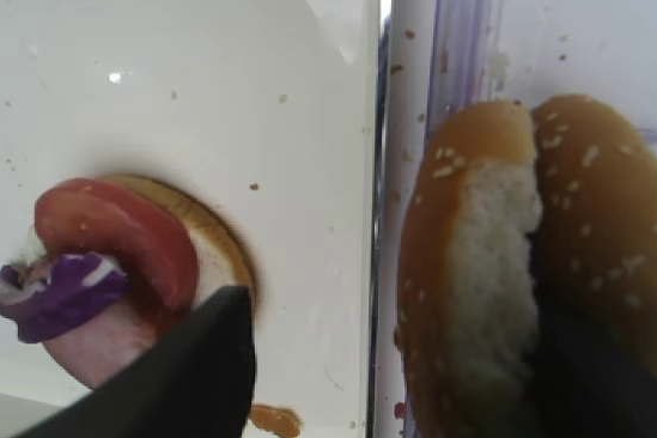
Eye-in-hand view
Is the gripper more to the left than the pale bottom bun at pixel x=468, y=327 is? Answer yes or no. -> Yes
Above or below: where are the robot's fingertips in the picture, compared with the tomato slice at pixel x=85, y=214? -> In the picture, the robot's fingertips are below the tomato slice at pixel x=85, y=214.
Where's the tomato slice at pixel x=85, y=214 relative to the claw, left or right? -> Left.
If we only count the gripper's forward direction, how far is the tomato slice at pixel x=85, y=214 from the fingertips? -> Something like 7.4 centimeters.
